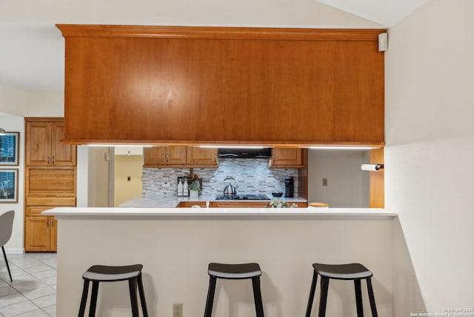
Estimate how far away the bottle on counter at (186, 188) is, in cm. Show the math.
Edge pixels: (186, 178), (186, 196)
True span ≈ 29.4 cm
Span in the image = 196 - 178 = 18 px
Focal length ≈ 320 px
Distance from the camera = focal length * true span / span in the image = 320 * 29.4 / 18 = 522.7 cm
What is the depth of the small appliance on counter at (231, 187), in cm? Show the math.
Edge pixels: (230, 177), (230, 196)
True span ≈ 31.9 cm
Span in the image = 196 - 177 = 19 px
Distance from the camera = focal length * true span / span in the image = 320 * 31.9 / 19 = 537.3 cm
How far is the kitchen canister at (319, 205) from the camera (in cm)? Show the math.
Edge pixels: (308, 204), (328, 205)
True span ≈ 19.3 cm
Span in the image = sqrt((328 - 308)^2 + (205 - 204)^2) = 20 px
Distance from the camera = focal length * true span / span in the image = 320 * 19.3 / 20 = 308.8 cm
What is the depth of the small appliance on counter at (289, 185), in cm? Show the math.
Edge pixels: (289, 176), (289, 197)
True span ≈ 35.5 cm
Span in the image = 197 - 176 = 21 px
Distance from the camera = focal length * true span / span in the image = 320 * 35.5 / 21 = 541.0 cm
